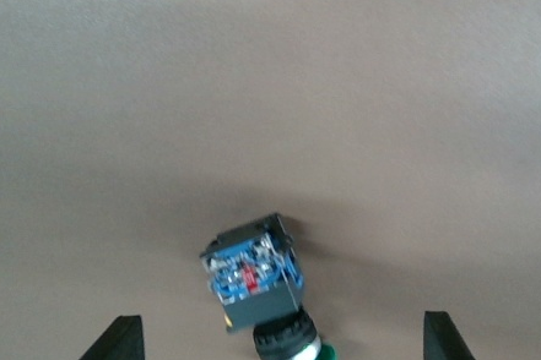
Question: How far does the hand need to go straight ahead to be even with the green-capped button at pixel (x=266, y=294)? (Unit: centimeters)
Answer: About 4.4 cm along the axis.

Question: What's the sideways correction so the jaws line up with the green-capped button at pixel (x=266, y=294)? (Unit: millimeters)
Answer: 12 mm left to line up with the green-capped button at pixel (x=266, y=294).

